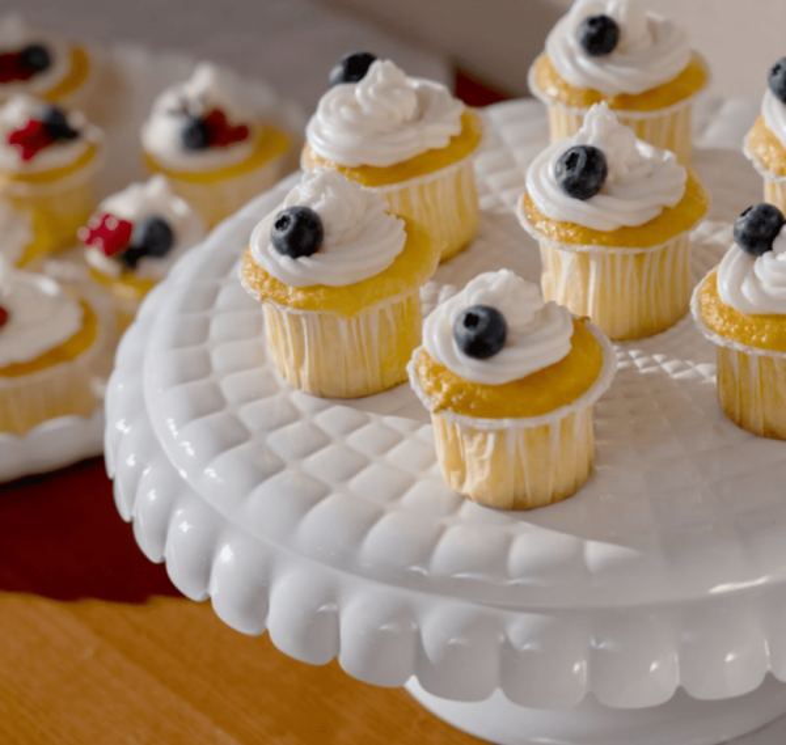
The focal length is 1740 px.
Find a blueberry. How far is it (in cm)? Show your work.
Pixel: (582, 172)
Endpoints: (569, 195), (594, 147)
Span in the image = sqrt((594 - 569)^2 + (195 - 147)^2) = 54 px
Real span: about 1.4 cm
Distance = focal length * real span / span in the image = 1740 * 1.4 / 54 = 45.1 cm
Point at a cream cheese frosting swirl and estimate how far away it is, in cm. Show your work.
Pixel: (383, 118)
Endpoints: (305, 131), (463, 106)
Span in the image = sqrt((463 - 305)^2 + (131 - 106)^2) = 160 px
Real span: about 4.3 cm
Distance = focal length * real span / span in the image = 1740 * 4.3 / 160 = 46.8 cm
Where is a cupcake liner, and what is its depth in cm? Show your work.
Pixel: (520, 447)
Endpoints: (442, 468), (591, 428)
Span in the image = sqrt((591 - 442)^2 + (468 - 428)^2) = 154 px
Real span: about 3.6 cm
Distance = focal length * real span / span in the image = 1740 * 3.6 / 154 = 40.7 cm
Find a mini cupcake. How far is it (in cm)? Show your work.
Pixel: (511, 393)
Endpoints: (490, 272), (529, 508)
Span in the image = sqrt((529 - 490)^2 + (508 - 272)^2) = 239 px
Real span: about 5.5 cm
Distance = focal length * real span / span in the image = 1740 * 5.5 / 239 = 40.0 cm
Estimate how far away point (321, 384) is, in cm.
44.2
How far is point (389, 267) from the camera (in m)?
0.438
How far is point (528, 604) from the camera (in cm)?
38.2
